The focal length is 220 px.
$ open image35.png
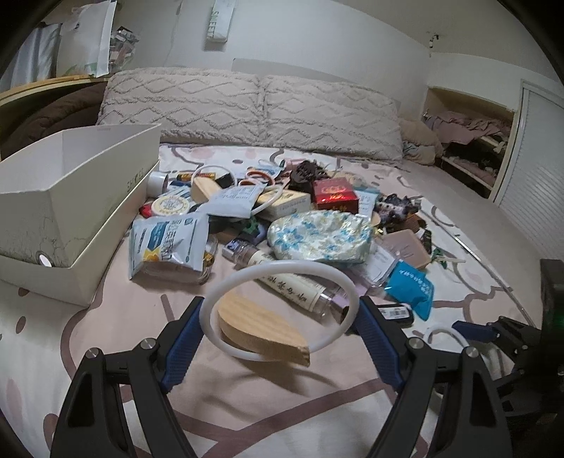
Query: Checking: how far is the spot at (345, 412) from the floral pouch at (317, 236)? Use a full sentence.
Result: Taking depth into account, the spot at (345, 412) and the floral pouch at (317, 236) are 16.2 centimetres apart.
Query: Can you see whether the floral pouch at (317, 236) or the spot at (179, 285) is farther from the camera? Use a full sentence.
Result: Comparing how far the floral pouch at (317, 236) and the spot at (179, 285) are from the camera, the farther is the floral pouch at (317, 236).
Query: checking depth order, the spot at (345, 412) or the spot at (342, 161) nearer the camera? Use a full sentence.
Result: Out of the spot at (345, 412) and the spot at (342, 161), closest to the camera is the spot at (345, 412).
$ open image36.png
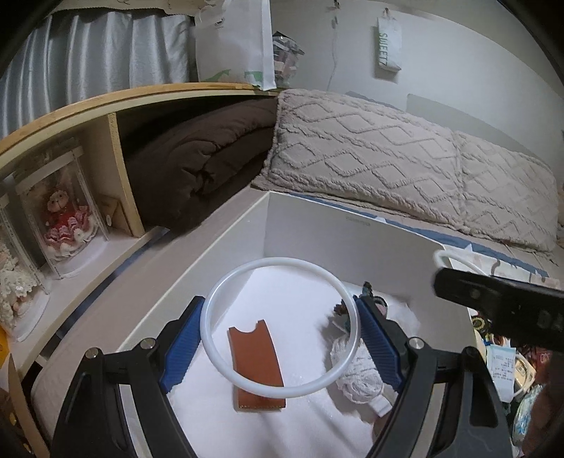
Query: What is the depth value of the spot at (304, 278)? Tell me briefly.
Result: The spot at (304, 278) is at a depth of 32.4 centimetres.
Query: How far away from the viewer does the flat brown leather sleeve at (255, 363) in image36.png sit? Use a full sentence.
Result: Relative to the camera, the flat brown leather sleeve at (255, 363) in image36.png sits at a depth of 19.9 centimetres.
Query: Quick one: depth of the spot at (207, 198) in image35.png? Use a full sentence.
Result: The distance from the camera to the spot at (207, 198) in image35.png is 27.5 centimetres.
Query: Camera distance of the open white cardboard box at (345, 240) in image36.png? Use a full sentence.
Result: The camera is separated from the open white cardboard box at (345, 240) in image36.png by 28.8 centimetres.
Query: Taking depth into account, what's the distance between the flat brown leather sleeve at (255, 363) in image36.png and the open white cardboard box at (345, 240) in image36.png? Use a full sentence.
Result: A straight line from the flat brown leather sleeve at (255, 363) in image36.png to the open white cardboard box at (345, 240) in image36.png would be 19.4 centimetres long.
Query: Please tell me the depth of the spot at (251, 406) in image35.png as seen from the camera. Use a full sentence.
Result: The spot at (251, 406) in image35.png lies at roughly 10.8 centimetres from the camera.
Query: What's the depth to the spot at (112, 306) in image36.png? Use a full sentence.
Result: The distance between the lens and the spot at (112, 306) in image36.png is 25.8 centimetres.
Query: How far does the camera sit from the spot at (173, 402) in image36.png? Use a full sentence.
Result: The spot at (173, 402) in image36.png is at a depth of 15.4 centimetres.
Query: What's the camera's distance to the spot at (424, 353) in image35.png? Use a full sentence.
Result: The estimated depth of the spot at (424, 353) in image35.png from the camera is 6.1 centimetres.
